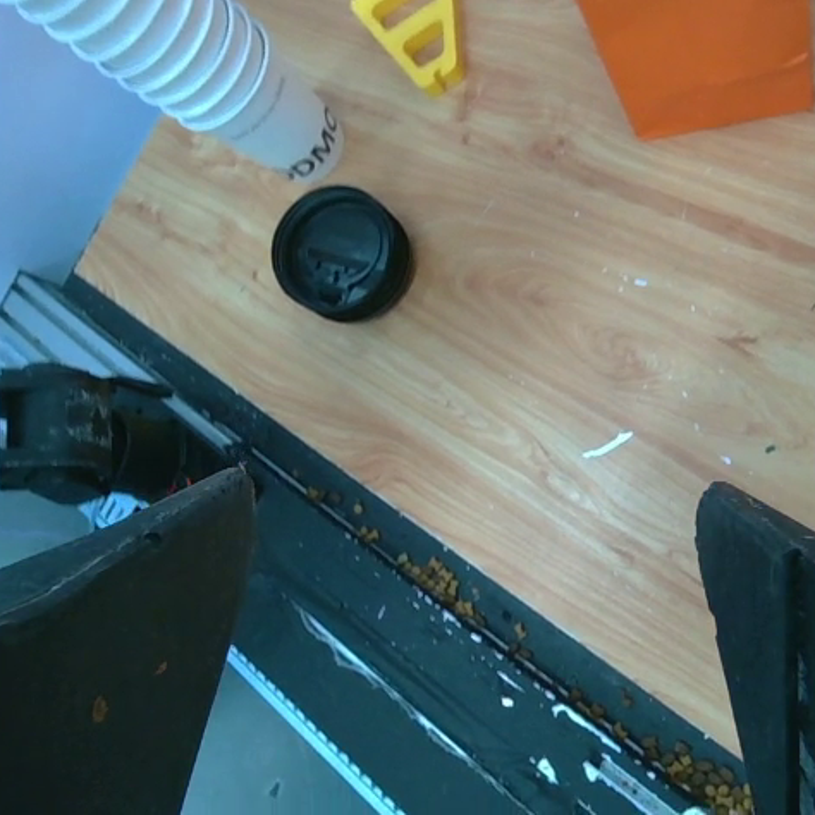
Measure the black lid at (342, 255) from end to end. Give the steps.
Physical size ~ 10.2 cm
Edge pixels: (286, 213), (399, 298)
Size in the image = sqrt((399 - 286)**2 + (298 - 213)**2) = 141 px
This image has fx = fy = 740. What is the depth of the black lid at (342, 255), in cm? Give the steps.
Depth = focal length * physical size / size in the image = 740 * 10.2 / 141 = 53.5 cm
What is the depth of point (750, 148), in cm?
46.4
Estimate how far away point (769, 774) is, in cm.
10.6
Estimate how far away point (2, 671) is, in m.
0.075
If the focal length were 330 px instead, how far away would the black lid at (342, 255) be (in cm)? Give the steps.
Depth = focal length * physical size / size in the image = 330 * 10.2 / 141 = 23.9 cm
